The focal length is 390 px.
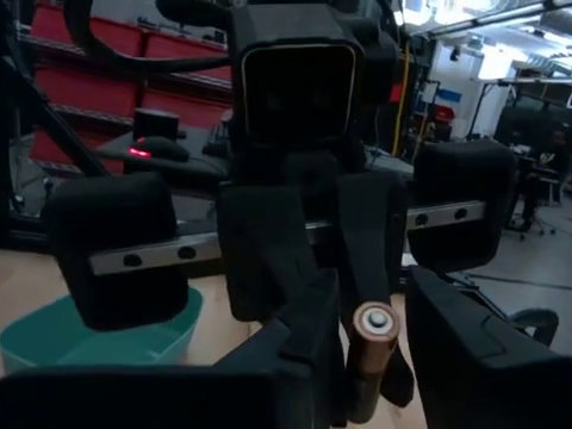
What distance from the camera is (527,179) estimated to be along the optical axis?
171.35 inches

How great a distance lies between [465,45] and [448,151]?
5626 mm

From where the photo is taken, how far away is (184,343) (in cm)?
38.0

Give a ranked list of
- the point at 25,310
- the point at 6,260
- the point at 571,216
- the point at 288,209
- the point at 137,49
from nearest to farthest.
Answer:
the point at 288,209 → the point at 25,310 → the point at 6,260 → the point at 137,49 → the point at 571,216

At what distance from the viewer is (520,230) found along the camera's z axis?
460.1 cm

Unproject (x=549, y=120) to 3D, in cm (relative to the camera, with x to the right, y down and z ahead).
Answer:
(338.9, -120.5, 462.0)

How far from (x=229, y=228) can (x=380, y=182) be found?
0.058 m

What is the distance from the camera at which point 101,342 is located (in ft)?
1.293

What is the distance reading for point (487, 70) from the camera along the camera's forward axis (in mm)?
4814

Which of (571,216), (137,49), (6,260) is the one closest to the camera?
(6,260)

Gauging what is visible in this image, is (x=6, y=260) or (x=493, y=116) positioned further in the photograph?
(x=493, y=116)

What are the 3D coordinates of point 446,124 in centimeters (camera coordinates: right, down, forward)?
(212.6, -119.2, 493.3)

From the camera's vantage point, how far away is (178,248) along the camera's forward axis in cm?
15.3

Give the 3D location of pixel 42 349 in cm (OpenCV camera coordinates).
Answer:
(-20.3, 11.4, 34.4)

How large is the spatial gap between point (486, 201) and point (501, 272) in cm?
360.1

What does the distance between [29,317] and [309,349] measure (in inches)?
13.47

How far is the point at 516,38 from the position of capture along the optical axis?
15.191 feet

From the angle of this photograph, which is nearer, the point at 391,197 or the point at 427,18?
the point at 391,197

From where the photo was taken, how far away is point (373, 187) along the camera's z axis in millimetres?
144

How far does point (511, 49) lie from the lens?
4673 mm

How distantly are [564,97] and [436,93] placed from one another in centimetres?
158.4

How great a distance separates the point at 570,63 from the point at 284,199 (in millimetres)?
5986

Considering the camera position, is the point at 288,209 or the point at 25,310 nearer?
the point at 288,209
